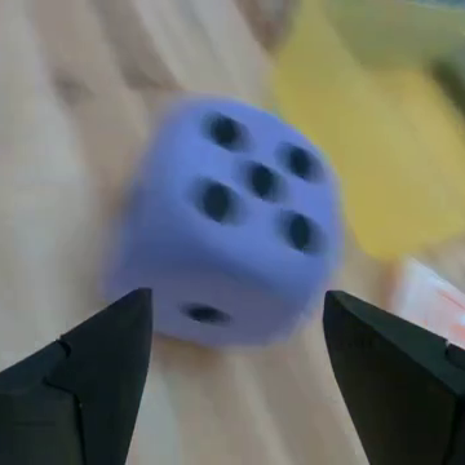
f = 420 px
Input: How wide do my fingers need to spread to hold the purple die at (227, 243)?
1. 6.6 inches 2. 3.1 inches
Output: 2. 3.1 inches
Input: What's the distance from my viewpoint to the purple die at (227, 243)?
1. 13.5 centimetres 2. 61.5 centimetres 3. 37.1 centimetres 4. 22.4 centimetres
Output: 1. 13.5 centimetres
